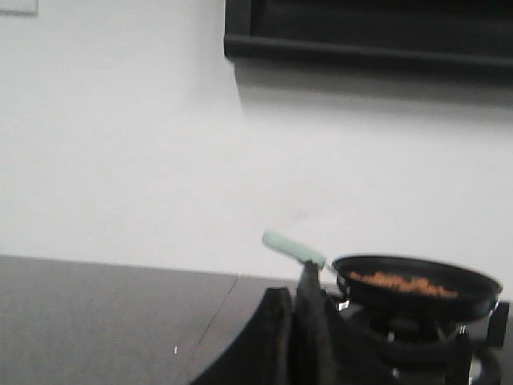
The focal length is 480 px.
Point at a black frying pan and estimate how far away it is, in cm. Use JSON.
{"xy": [448, 276], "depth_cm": 53.0}
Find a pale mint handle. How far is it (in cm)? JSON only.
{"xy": [274, 240], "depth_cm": 42.6}
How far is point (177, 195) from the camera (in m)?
0.749
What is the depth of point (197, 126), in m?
0.731
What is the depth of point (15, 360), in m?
0.431
